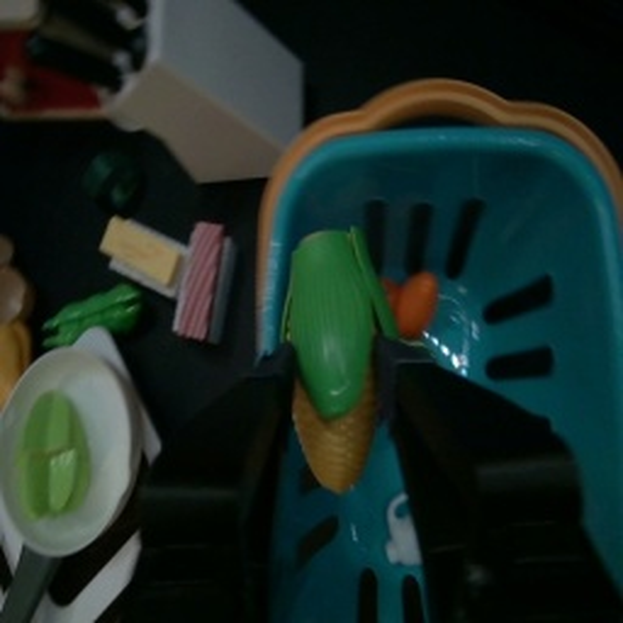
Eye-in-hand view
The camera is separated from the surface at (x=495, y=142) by 21 cm.
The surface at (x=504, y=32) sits 34 cm from the camera.
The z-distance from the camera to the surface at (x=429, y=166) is 23 cm.
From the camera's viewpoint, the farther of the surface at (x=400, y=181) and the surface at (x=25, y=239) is the surface at (x=25, y=239).
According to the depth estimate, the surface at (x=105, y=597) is 29 cm from the camera.
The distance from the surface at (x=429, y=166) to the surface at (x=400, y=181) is 2 cm.
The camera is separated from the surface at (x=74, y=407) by 31 cm.
